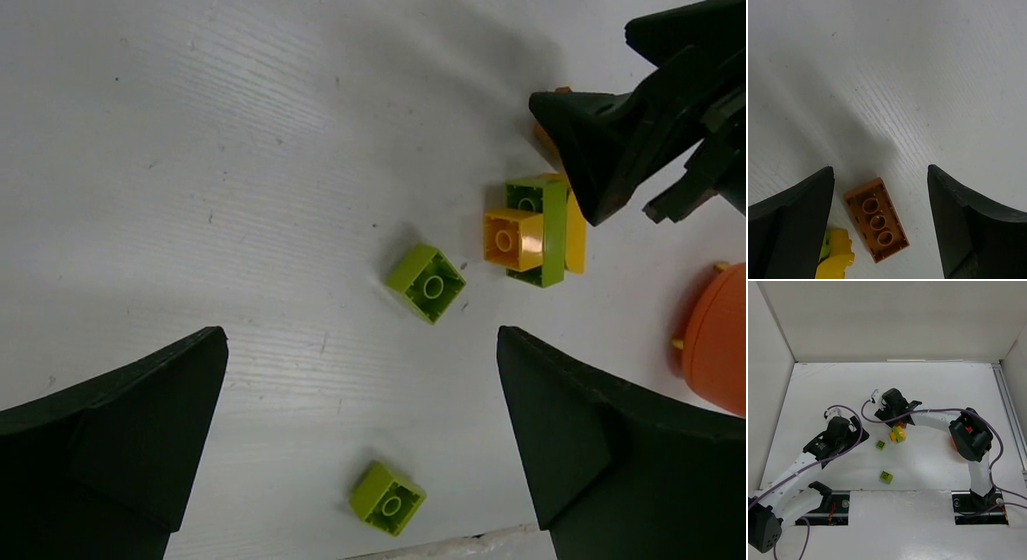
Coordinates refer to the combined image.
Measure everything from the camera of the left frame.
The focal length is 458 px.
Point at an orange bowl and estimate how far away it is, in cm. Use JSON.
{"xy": [716, 339], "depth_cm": 39.9}
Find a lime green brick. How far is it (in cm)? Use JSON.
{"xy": [426, 281], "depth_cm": 24.6}
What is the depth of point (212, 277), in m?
0.211
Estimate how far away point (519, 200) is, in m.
0.281
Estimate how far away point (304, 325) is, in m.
0.241
